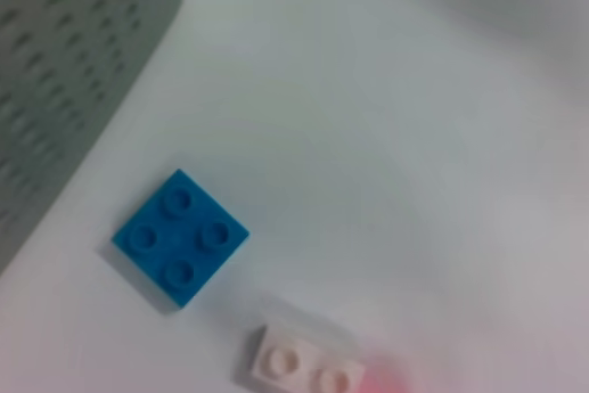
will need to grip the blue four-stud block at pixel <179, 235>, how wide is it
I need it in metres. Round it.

0.03 m

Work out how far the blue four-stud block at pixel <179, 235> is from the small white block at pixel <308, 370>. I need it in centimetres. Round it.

6 cm

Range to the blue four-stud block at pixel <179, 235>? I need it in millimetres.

216 mm

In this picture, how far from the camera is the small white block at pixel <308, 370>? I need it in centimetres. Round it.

21 cm

